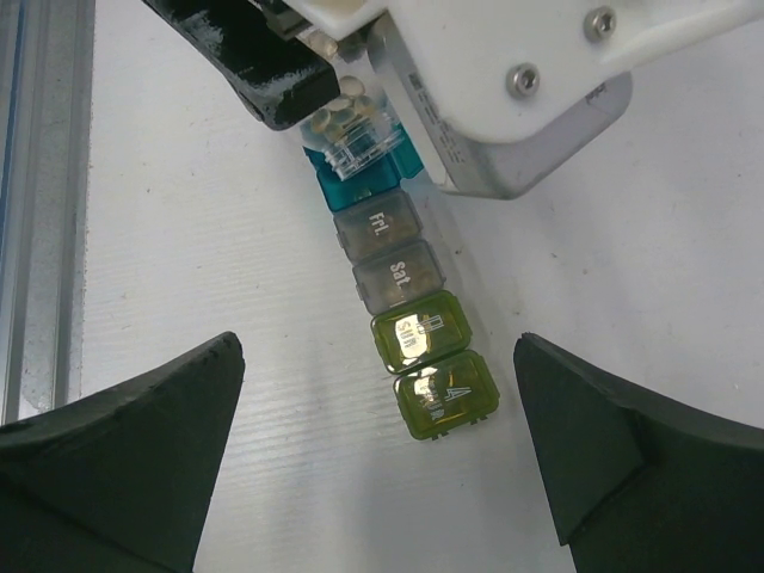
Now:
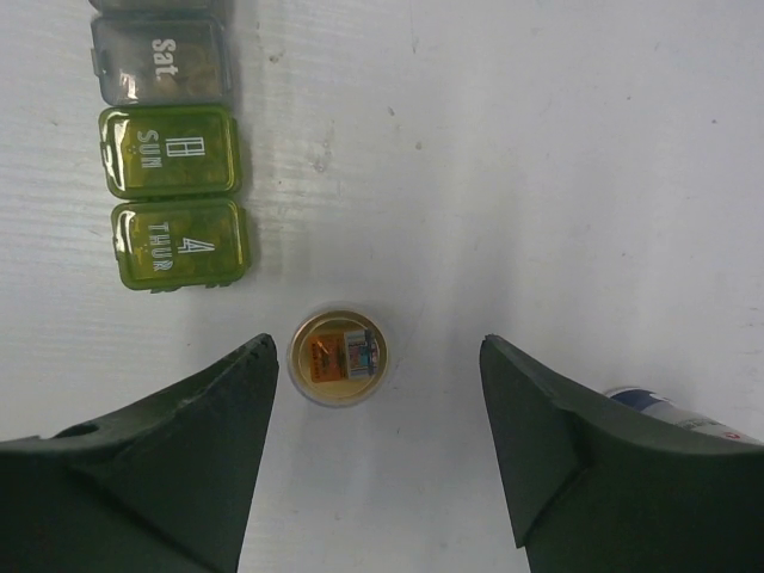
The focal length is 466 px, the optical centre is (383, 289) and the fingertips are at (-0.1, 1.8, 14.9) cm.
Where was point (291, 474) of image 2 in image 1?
out of view
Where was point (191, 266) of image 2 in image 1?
[458, 409]
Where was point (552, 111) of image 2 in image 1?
[679, 209]
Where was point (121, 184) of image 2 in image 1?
[393, 364]
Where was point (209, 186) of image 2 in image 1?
[452, 347]
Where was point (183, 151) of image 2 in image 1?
[428, 327]
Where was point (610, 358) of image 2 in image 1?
out of view
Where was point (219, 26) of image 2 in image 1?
[426, 243]
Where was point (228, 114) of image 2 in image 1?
[450, 294]
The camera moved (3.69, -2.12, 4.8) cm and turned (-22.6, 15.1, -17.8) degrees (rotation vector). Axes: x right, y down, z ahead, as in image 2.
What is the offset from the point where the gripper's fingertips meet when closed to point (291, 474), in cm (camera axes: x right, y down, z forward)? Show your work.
In image 1: out of view, so can't triangulate
Estimated depth: about 18.8 cm
Right of the camera = (x - centre x) * depth / focal length = (291 - 383) * 18.8 / 466 = -3.7 cm
Down from the camera = (y - centre y) * depth / focal length = (474 - 289) * 18.8 / 466 = 7.5 cm
From the fingertips = (right, down, depth) - fingertips = (-3.7, 7.5, 18.8) - (-0.1, 1.8, 14.9) = (-3.6, 5.7, 3.9) cm
Between the fingers? no
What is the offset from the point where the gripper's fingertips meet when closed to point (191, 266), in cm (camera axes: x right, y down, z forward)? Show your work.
In image 1: (458, 409)
Lens distortion: small
Without the rotation = (458, 409) rotated by (22.6, -15.1, 17.8) degrees = (324, 222)
Shift in x = 324 - 191 = 133 px
Pixels from centre = 324 - 383 = -59 px
Depth = (focal length * move right - pixels from centre * move ahead) / shift = (466 * 3.69 - (-59) * 4.8) / 133 = (1719.54 - (-283.2)) / 133 = 2002.74 / 133 = 15.1 cm
Right of the camera = (x - centre x) * depth / focal length = (191 - 383) * 15.1 / 466 = -6.2 cm
Down from the camera = (y - centre y) * depth / focal length = (266 - 289) * 15.1 / 466 = -0.7 cm
From the fingertips = (right, down, depth) - fingertips = (-6.2, -0.7, 15.1) - (-0.1, 1.8, 14.9) = (-6.1, -2.5, 0.2) cm
Between the fingers? no
